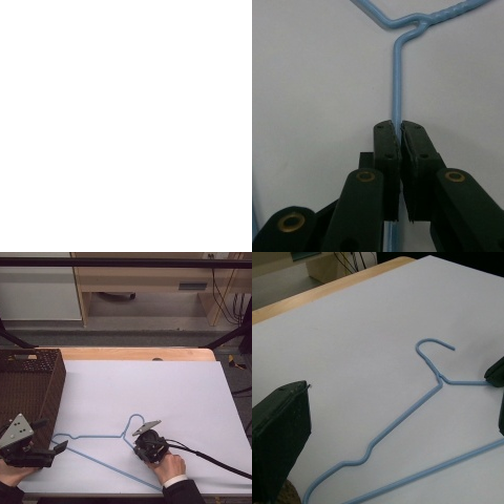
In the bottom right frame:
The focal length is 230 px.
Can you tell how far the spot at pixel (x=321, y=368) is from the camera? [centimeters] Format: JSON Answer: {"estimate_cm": 33.8}
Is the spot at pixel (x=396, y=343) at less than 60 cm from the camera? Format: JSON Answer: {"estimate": true}
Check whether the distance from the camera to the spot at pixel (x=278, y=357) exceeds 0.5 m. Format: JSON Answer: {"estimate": false}
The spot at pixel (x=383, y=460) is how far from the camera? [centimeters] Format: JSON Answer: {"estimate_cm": 23.7}
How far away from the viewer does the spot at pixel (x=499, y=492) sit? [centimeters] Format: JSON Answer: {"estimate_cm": 21.1}
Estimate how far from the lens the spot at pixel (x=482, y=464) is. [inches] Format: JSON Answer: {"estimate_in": 9.1}
